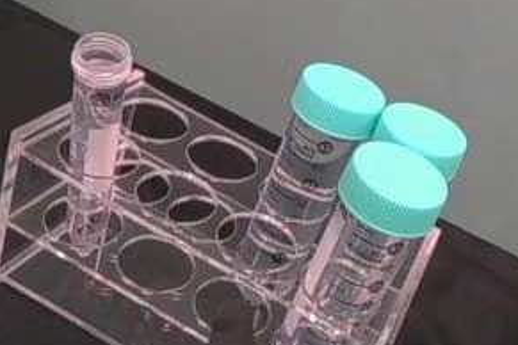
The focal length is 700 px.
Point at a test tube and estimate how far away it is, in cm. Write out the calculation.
Location: (100, 59)
Edges: (69, 143), (117, 144)
Span in the image = sqrt((117 - 69)**2 + (144 - 143)**2) = 48 px
True span ~ 1.6 cm
Depth = focal length * true span / span in the image = 700 * 1.6 / 48 = 23.3 cm
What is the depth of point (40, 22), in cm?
47.7
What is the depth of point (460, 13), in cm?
75.5
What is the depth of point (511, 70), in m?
0.758
